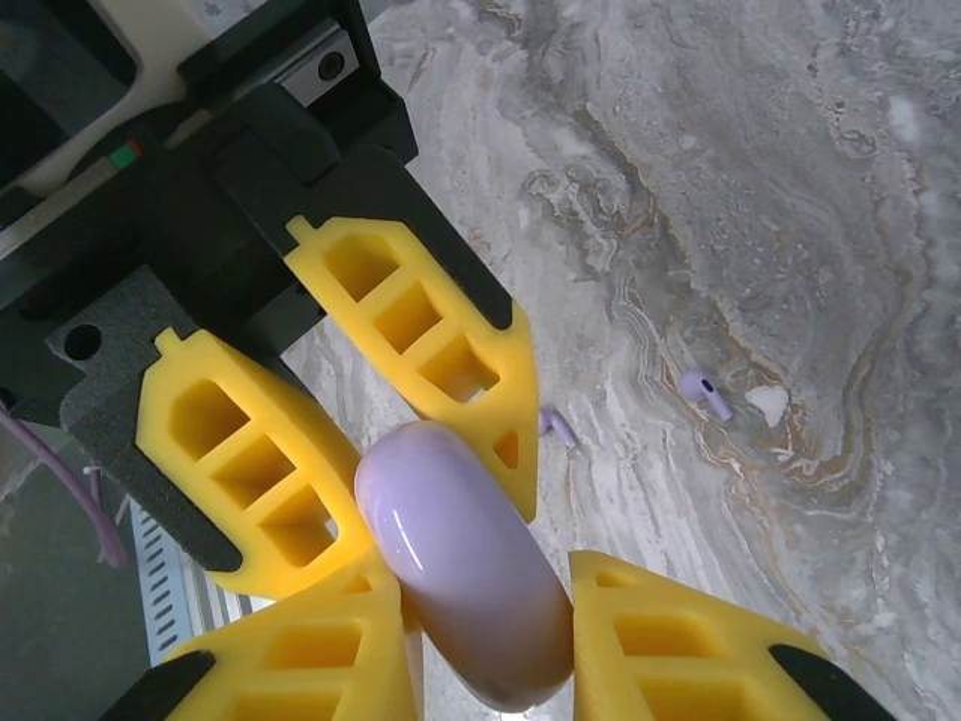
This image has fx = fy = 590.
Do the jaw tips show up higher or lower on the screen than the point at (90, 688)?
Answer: higher
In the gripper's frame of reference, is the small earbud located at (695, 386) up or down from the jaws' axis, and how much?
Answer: 2.9in down
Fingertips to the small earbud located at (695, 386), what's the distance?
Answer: about 9.4in
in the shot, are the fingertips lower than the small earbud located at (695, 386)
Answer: yes
